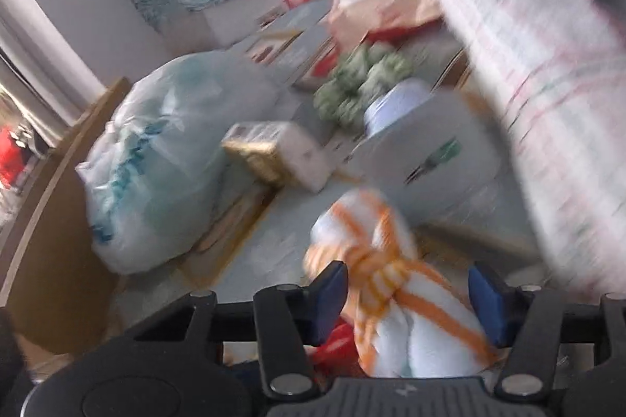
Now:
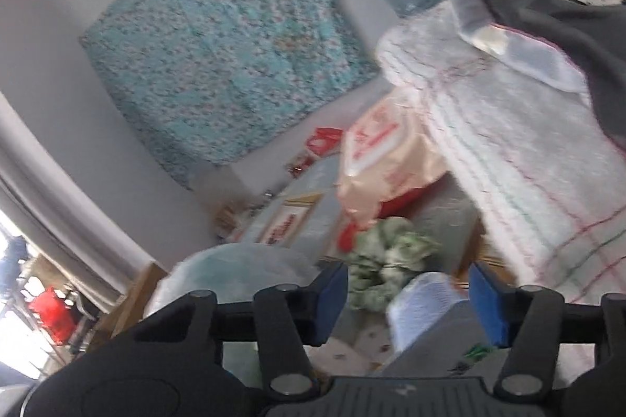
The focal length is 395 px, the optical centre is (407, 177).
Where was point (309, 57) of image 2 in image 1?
out of view
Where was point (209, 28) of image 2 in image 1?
out of view
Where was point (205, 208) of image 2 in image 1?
[171, 51]
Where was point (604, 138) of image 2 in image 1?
[593, 8]
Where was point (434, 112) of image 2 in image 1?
out of view
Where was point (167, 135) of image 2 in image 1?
out of view
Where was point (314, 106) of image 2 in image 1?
out of view
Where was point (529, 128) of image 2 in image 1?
out of view
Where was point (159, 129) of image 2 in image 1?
out of view
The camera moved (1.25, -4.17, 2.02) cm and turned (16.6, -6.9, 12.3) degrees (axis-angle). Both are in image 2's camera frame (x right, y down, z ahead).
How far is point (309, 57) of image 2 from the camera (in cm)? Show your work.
In image 1: out of view, so can't triangulate
Depth by eye ≈ 173.2 cm
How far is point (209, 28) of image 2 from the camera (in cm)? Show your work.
In image 1: out of view, so can't triangulate
Depth by eye ≈ 160.0 cm
